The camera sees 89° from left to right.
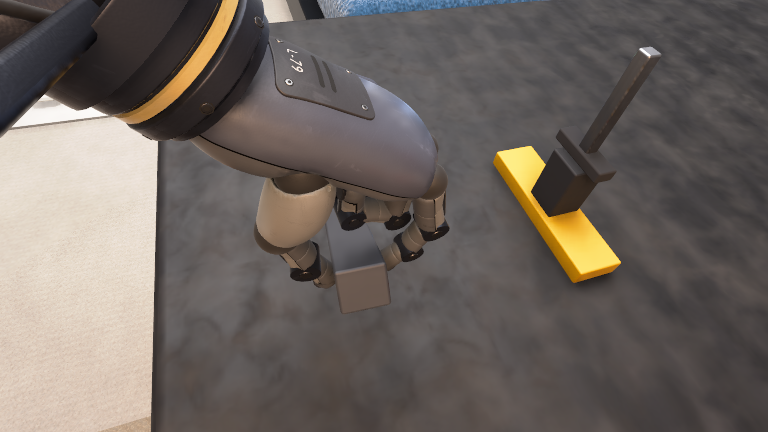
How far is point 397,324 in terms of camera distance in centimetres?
32.4

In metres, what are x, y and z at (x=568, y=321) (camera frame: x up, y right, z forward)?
(-0.090, 0.158, 0.337)

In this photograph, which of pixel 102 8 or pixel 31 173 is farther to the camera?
pixel 31 173

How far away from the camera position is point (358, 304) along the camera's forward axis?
0.736 ft

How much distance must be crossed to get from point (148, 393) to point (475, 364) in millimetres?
984

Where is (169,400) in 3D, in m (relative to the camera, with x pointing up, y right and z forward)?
(-0.130, -0.152, 0.278)

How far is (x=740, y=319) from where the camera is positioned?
35.0 cm

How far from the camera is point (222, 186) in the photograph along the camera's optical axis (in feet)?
1.312

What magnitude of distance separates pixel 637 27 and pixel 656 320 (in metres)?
0.575

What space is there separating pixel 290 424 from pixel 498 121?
0.404 metres

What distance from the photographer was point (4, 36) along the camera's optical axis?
0.084 meters

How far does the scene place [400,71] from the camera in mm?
548

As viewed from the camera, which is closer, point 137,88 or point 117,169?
point 137,88

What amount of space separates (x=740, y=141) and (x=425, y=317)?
495mm

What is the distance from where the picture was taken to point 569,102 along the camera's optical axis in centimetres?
53.2

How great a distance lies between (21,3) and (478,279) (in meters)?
0.334

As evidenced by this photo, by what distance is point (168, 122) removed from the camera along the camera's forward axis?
11.4 centimetres

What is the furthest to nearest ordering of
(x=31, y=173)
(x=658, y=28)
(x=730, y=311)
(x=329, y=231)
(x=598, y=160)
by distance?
(x=31, y=173), (x=658, y=28), (x=730, y=311), (x=598, y=160), (x=329, y=231)

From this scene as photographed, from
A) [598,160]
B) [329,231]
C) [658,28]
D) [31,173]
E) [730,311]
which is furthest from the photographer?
[31,173]

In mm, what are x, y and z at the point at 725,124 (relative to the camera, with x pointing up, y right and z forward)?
(123, 458, 527)

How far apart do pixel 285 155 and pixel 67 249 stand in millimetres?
1415

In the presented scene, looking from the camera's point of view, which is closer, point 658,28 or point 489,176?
point 489,176

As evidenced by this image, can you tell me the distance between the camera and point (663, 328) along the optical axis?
1.112 feet
